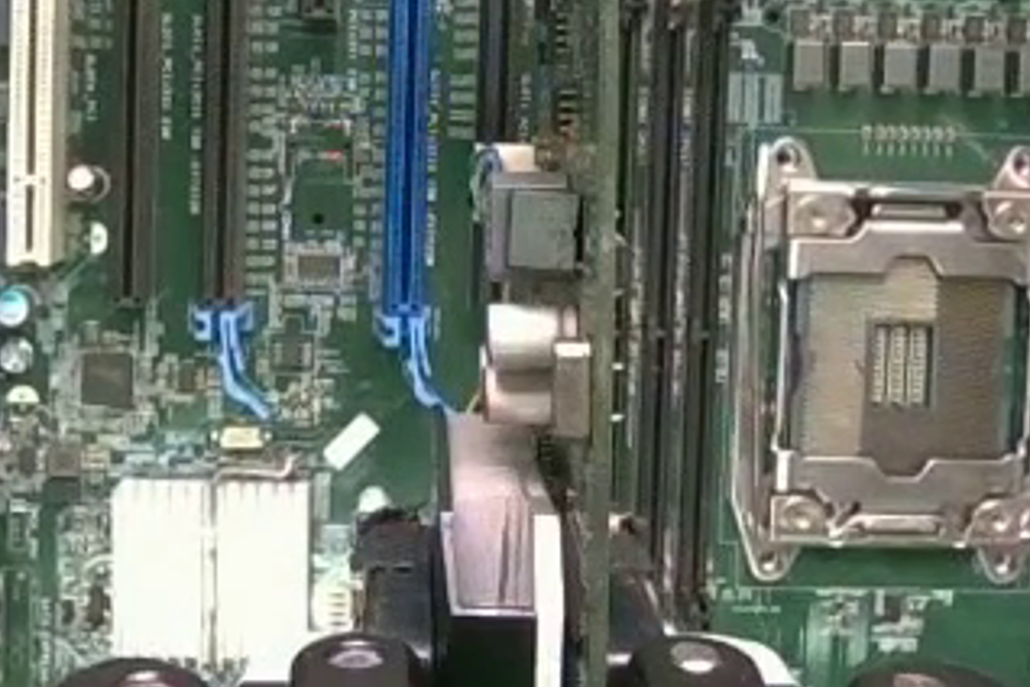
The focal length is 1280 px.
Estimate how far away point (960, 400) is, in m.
0.295
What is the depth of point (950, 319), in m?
0.293
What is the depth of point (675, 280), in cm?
29.2
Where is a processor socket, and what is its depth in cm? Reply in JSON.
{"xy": [898, 306], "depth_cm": 29.3}
